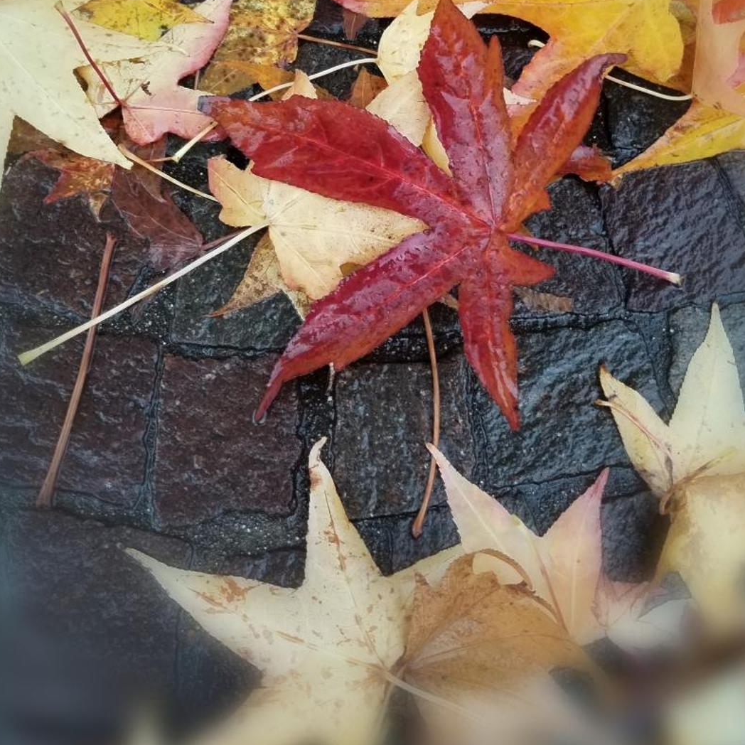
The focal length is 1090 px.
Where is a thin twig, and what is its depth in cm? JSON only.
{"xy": [77, 384], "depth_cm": 33.6}
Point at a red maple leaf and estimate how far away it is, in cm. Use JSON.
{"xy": [427, 195], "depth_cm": 32.1}
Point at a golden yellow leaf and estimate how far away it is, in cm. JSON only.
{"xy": [731, 477], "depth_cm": 32.1}
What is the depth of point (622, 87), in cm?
37.9
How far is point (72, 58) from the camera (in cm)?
35.3
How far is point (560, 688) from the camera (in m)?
0.295
